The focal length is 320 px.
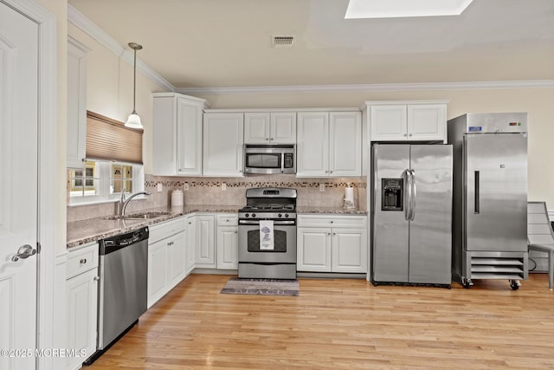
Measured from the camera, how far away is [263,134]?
4543mm

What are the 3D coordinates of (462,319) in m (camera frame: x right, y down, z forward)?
(1.73, 1.25, 3.00)

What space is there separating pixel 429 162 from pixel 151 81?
3.71 metres

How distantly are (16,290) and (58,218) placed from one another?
1.33 ft

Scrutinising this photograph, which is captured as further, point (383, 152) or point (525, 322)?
point (383, 152)

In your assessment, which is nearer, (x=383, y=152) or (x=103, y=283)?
(x=103, y=283)

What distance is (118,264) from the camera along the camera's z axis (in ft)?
7.95

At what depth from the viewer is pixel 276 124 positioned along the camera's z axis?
178 inches

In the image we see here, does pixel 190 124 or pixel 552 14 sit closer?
pixel 552 14

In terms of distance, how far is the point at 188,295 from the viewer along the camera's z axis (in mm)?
3545

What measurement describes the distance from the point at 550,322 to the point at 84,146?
427 cm

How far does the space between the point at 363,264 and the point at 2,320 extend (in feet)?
11.9

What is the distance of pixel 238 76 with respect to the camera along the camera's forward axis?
4.32m

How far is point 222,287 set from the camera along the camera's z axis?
12.6ft

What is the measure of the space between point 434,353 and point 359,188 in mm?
2614

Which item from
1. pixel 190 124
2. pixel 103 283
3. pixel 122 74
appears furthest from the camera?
pixel 190 124

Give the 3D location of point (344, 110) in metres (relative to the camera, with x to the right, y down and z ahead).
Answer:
(0.94, -1.03, 4.44)

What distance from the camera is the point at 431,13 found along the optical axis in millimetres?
2744

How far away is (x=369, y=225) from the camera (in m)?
4.14

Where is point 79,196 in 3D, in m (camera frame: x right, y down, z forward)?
(-1.82, 0.10, 2.96)

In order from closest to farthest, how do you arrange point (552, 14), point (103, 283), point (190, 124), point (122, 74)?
point (103, 283)
point (552, 14)
point (122, 74)
point (190, 124)

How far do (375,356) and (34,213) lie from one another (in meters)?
2.35

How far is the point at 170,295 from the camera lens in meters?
3.58
